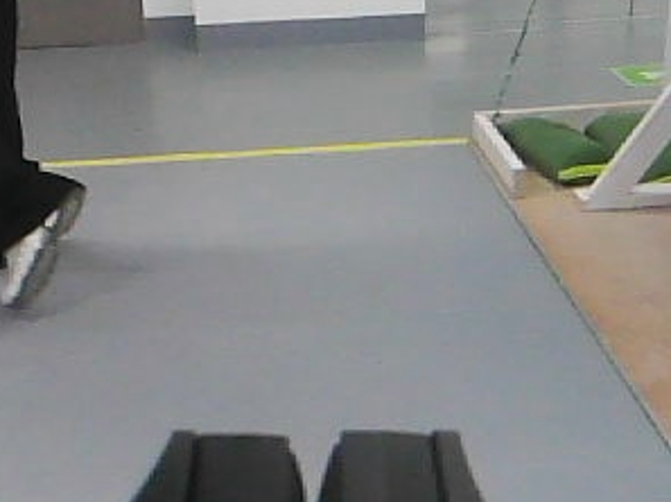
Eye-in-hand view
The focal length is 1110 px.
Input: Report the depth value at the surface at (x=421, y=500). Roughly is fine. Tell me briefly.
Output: 0.1 metres from the camera.
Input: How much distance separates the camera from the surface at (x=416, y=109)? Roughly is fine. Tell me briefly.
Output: Looks like 3.6 metres.
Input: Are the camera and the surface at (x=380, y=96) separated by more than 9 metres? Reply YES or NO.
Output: NO
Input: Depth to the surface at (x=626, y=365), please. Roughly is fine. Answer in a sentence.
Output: It's 2.0 metres away.
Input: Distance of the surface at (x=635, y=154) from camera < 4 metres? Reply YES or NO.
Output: YES
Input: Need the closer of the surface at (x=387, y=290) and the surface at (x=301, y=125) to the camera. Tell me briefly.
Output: Looks like the surface at (x=387, y=290).
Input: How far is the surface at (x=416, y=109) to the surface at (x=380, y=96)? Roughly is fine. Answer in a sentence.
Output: The distance is about 0.2 metres.
